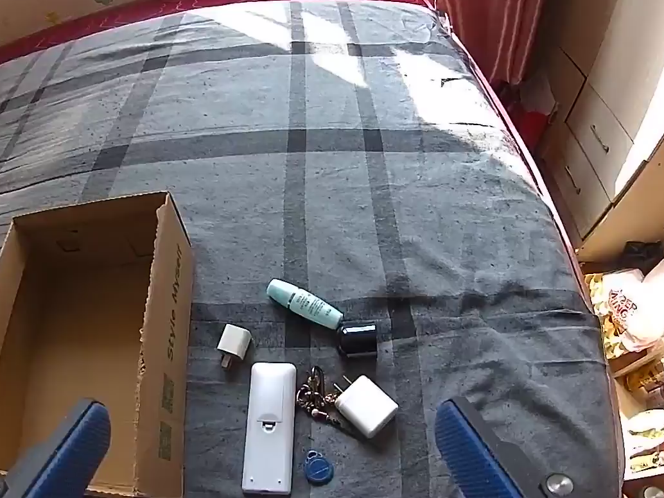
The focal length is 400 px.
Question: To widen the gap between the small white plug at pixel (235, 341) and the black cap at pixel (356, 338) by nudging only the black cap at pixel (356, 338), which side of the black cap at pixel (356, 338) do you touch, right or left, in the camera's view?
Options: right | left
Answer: left

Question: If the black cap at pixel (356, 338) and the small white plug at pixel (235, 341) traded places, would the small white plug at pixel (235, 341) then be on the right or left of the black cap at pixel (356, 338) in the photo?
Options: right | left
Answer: right

